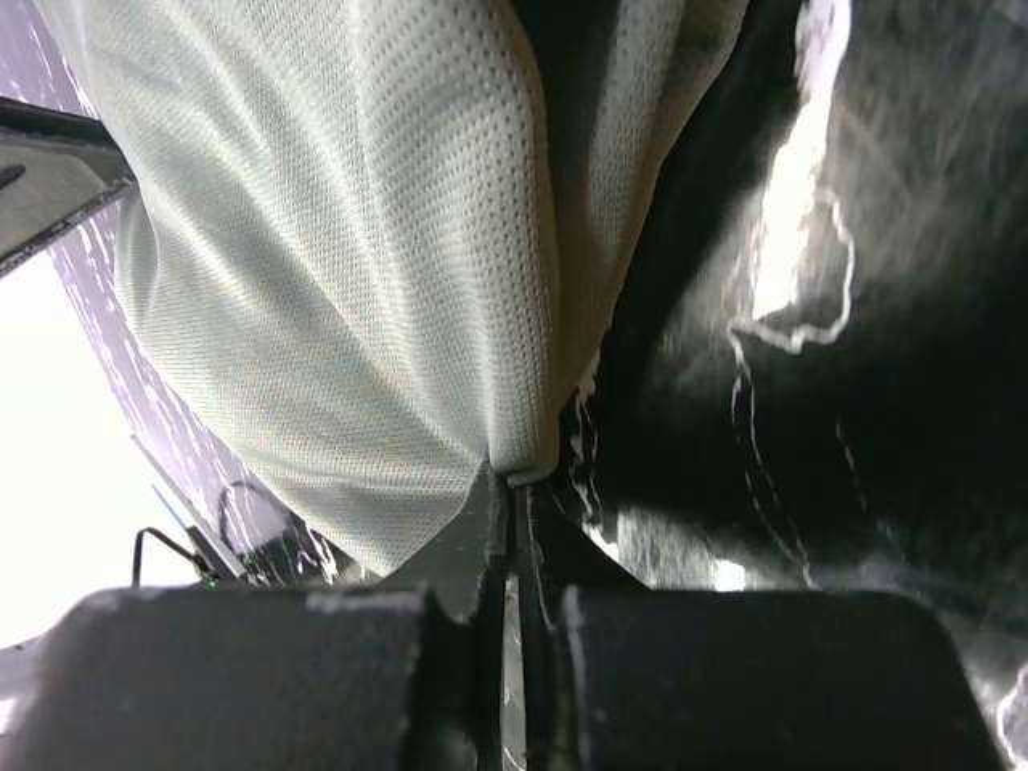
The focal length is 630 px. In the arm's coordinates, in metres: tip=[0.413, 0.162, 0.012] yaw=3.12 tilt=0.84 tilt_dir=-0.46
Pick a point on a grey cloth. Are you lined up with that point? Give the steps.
Grey cloth: pixel (426, 328)
Where the gripper would land if it went straight down: (525, 466)
Gap right in the picture ≈ -0.002 m
Gap up in the picture ≈ 0.043 m
Picture right, in the arm's axes = (cos(yaw), sin(yaw)) = (cos(3.12), sin(3.12)) = (-1.000, 0.022)
Picture up, in the arm's axes = (-sin(yaw), cos(yaw)) = (-0.022, -1.000)
Move = gap right * picture right + gap up * picture up = -0.002 * (-1.000, 0.022) + 0.043 * (-0.022, -1.000) = (0.001, -0.043) m
New position = tip + move = (0.413, 0.162) + (0.001, -0.043) = (0.414, 0.119) m
Length of the move = sqrt(0.001^2 + (-0.043)^2) = 0.043 m
Lined up (within 0.02 m)? 0.043 >= 0.02, so no
